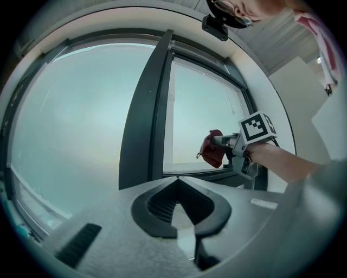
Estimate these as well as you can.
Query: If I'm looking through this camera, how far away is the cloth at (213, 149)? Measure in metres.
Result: around 0.27 metres
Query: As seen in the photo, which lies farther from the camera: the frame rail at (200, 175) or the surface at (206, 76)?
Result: the surface at (206, 76)
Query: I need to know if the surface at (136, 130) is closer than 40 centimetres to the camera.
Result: yes
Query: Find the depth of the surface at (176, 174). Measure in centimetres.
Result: around 29 centimetres
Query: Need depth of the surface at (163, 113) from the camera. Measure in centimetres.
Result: around 28 centimetres
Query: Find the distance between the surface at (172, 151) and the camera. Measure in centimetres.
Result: around 35 centimetres
